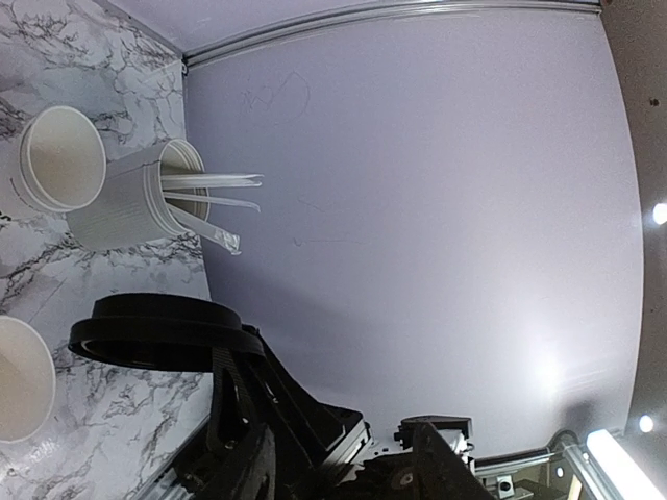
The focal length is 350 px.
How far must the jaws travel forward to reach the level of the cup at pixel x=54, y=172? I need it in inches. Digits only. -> 8.2
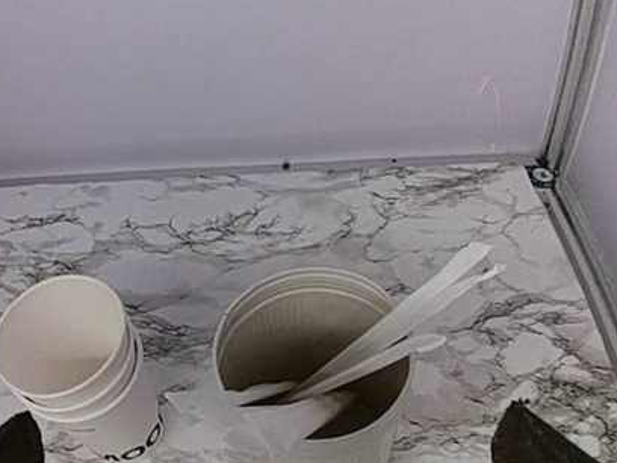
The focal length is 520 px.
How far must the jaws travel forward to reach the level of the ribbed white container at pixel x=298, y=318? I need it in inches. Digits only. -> 7.3
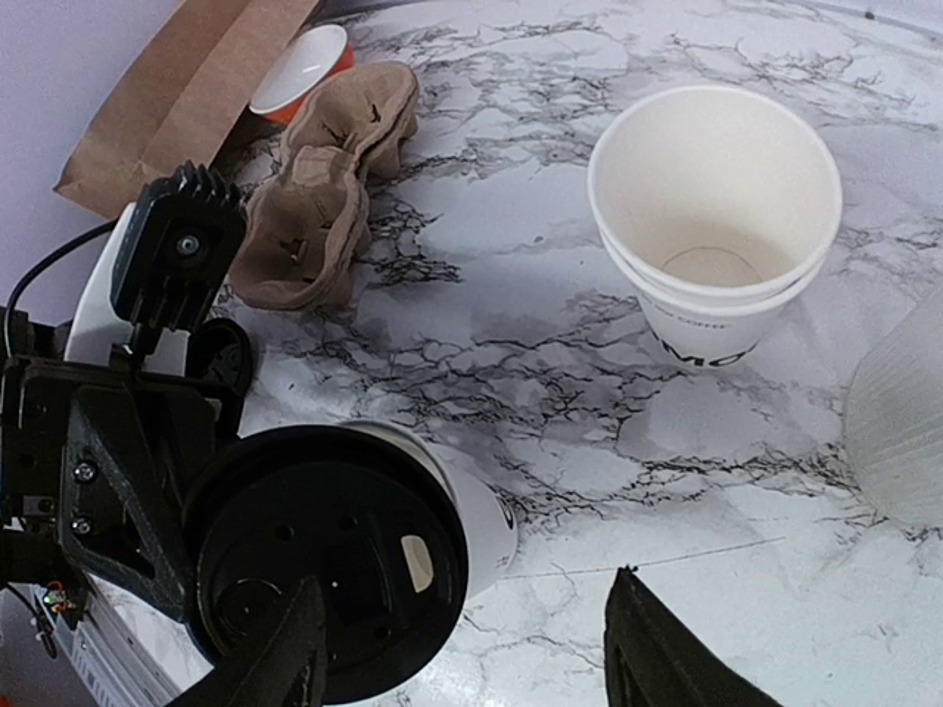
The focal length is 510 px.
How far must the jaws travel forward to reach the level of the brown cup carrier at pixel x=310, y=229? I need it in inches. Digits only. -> 12.3
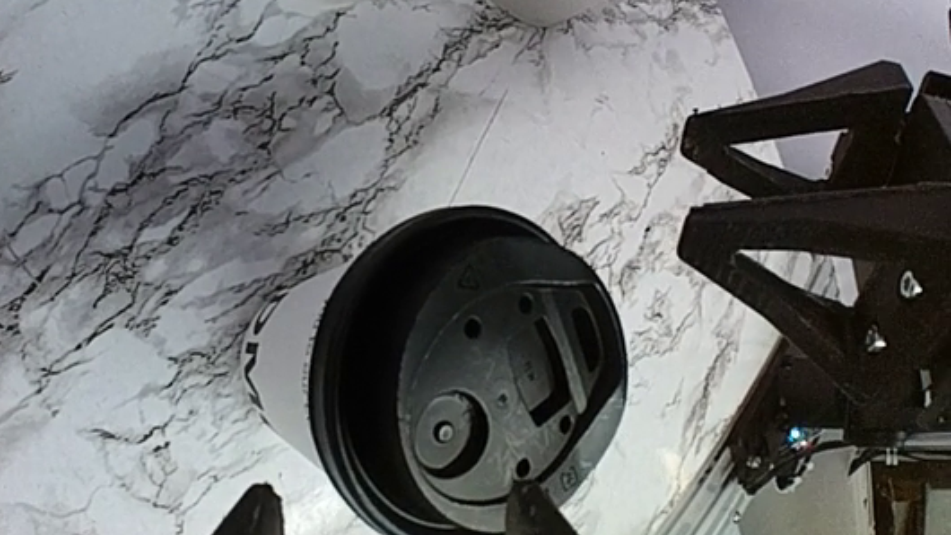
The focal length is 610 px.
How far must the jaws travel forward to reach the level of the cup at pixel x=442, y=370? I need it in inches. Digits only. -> 1.4
